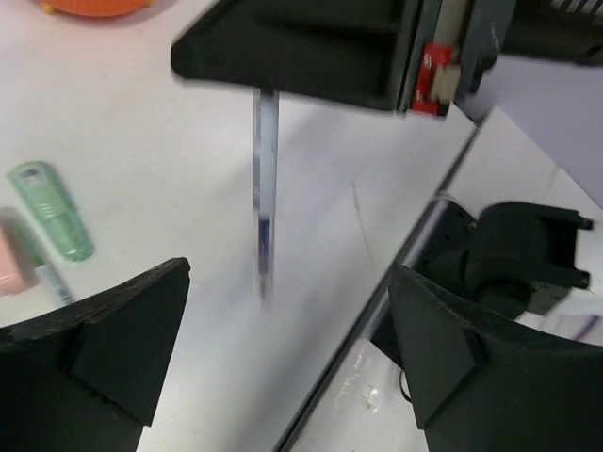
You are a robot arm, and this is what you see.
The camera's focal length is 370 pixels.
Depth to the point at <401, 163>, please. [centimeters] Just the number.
43.4
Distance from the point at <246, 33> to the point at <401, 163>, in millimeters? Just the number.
338
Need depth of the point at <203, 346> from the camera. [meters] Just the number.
0.300
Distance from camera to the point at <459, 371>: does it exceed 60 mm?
Yes.
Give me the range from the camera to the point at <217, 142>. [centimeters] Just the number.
35.4
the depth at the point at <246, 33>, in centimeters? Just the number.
12.5
